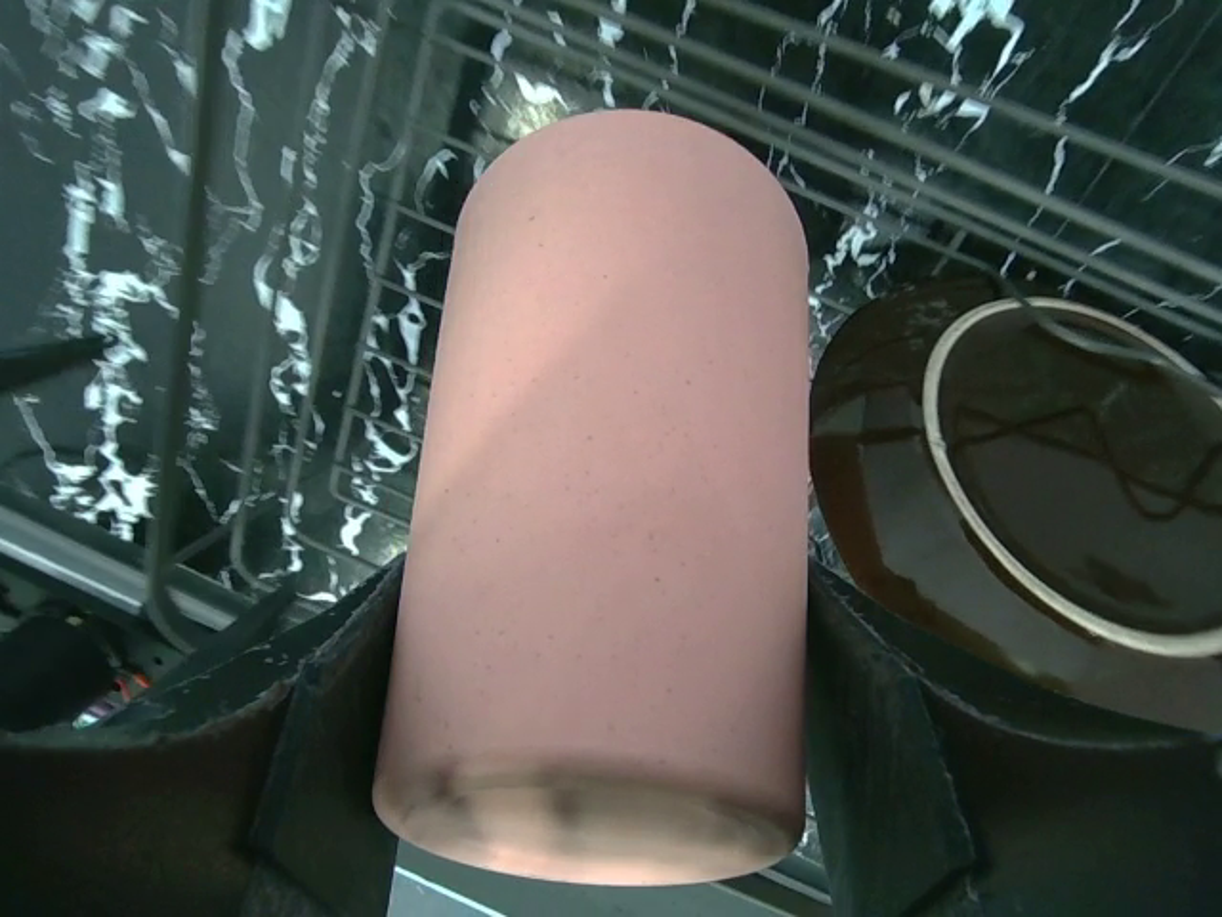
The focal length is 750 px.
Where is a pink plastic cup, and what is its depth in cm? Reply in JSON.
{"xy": [602, 478], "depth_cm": 10.4}
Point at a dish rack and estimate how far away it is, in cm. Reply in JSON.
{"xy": [287, 363], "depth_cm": 34.7}
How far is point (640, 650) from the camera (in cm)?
9.6
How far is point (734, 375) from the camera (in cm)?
11.8
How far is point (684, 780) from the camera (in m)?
0.093
